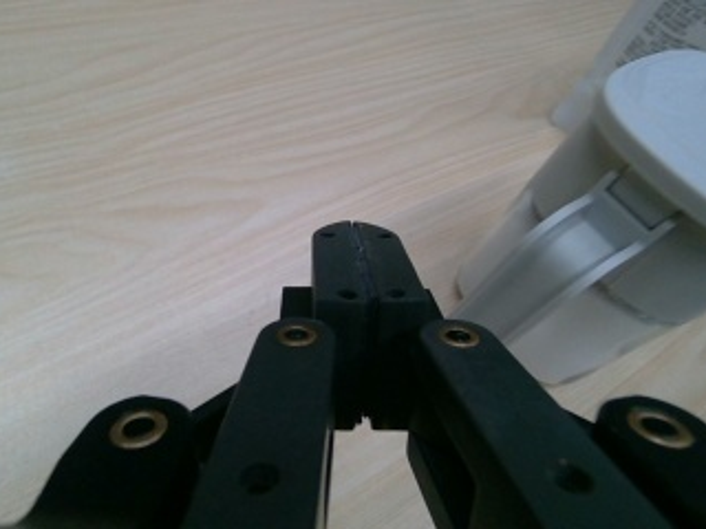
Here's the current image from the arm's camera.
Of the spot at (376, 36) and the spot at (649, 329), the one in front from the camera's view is the spot at (649, 329).
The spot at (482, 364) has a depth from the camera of 0.072 metres.
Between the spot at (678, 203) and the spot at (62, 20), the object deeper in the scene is the spot at (62, 20).
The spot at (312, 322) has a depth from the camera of 0.080 metres.
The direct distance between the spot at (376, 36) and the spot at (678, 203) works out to 0.277 metres.
